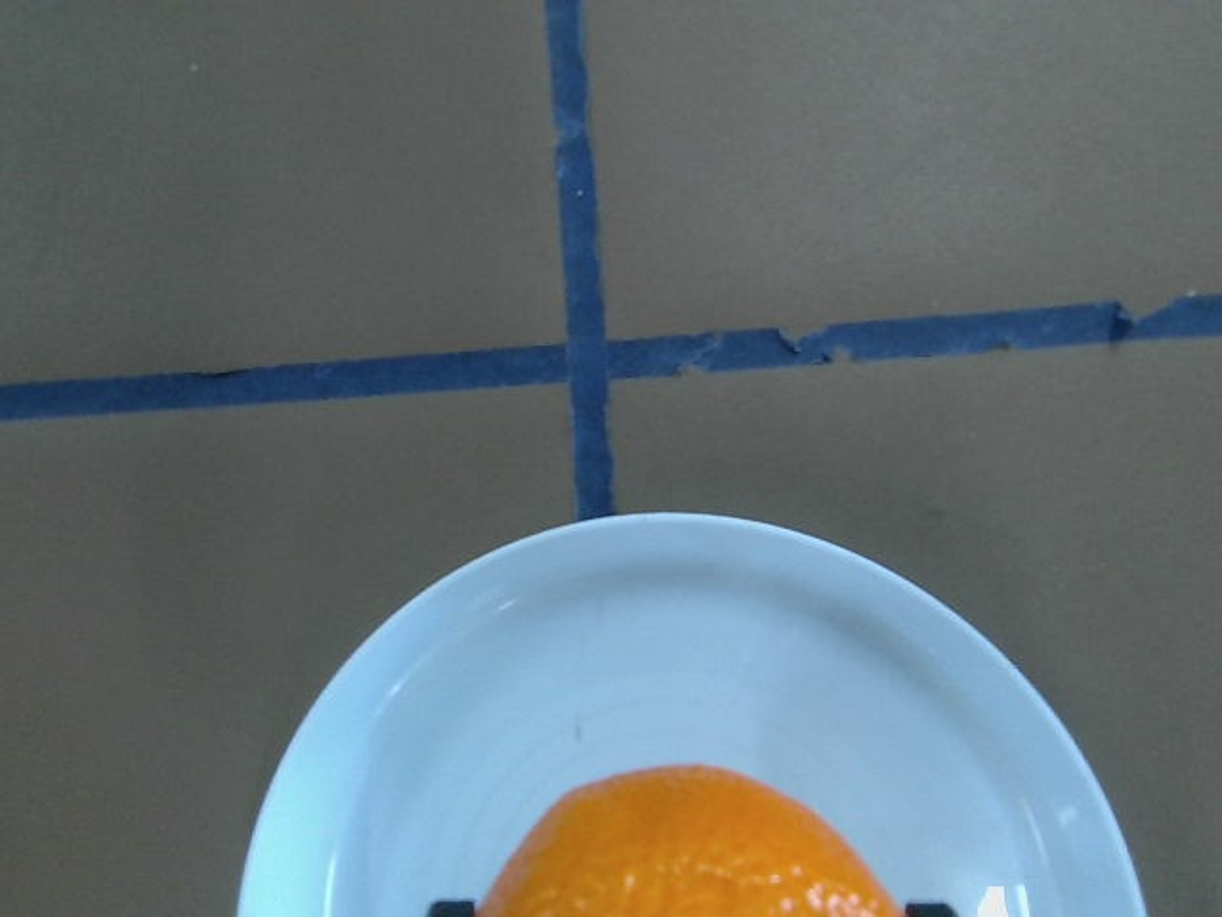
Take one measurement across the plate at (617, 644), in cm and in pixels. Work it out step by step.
Actual size ≈ 15.8 cm
Edge pixels: (308, 715), (1053, 715)
Apparent size = 1053 - 308 = 745 px
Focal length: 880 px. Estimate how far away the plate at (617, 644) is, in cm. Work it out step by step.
Depth = focal length * actual size / apparent size = 880 * 15.8 / 745 = 18.7 cm
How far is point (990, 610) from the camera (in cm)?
20.1
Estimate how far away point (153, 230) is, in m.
0.234
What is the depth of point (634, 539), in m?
0.195
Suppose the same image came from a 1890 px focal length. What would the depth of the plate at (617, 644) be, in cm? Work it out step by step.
Depth = focal length * actual size / apparent size = 1890 * 15.8 / 745 = 40.1 cm
